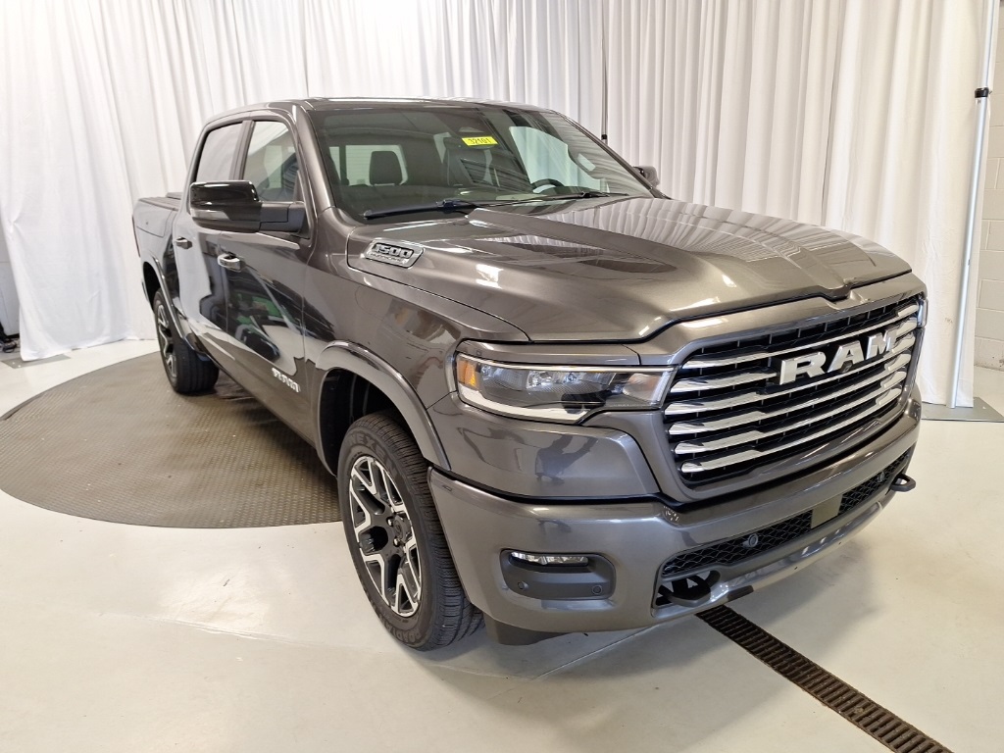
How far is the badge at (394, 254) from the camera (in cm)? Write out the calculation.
Edges: (366, 250), (418, 257)
Physical span ≈ 17.1 cm
Span in pixels = √((418 − 366)² + (257 − 250)²) = 52 px
Focal length ≈ 670 px
Depth = focal length × physical span / span in pixels = 670 × 17.1 / 52 = 220.3 cm
